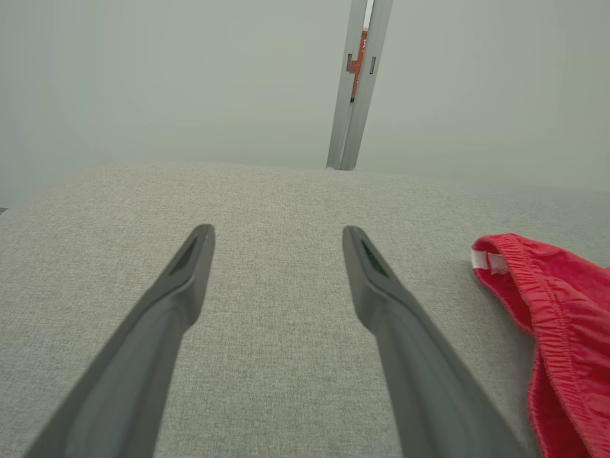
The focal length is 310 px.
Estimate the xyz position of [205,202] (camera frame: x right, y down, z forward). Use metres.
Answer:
(-0.114, -0.031, 0.346)

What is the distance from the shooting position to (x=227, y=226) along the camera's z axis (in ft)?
1.021

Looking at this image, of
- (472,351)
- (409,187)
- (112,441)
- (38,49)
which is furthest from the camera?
(38,49)

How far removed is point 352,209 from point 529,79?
655mm

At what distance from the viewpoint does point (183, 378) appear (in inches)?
7.35

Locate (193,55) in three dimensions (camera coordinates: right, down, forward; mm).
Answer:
(-238, -373, 627)

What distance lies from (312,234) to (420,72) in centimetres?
57.2

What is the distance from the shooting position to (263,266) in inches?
10.58

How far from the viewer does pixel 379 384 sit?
0.203 m

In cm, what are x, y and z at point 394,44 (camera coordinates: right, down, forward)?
(18.9, -38.9, 66.0)

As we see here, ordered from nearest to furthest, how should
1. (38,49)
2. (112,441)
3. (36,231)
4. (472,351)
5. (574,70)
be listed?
1. (112,441)
2. (472,351)
3. (36,231)
4. (38,49)
5. (574,70)

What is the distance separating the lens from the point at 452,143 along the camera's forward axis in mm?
796

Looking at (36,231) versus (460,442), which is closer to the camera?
(460,442)

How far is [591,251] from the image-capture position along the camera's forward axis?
13.85 inches

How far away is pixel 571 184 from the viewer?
89.6 cm

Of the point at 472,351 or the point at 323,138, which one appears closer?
the point at 472,351

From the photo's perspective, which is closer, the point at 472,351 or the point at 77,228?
the point at 472,351

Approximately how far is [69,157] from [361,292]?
2.961 ft

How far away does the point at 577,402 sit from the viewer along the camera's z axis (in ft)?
0.590

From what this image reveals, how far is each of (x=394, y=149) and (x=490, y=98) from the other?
0.231 meters

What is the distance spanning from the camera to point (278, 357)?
0.677 feet

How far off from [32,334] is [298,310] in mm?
190

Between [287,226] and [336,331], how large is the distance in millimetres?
126
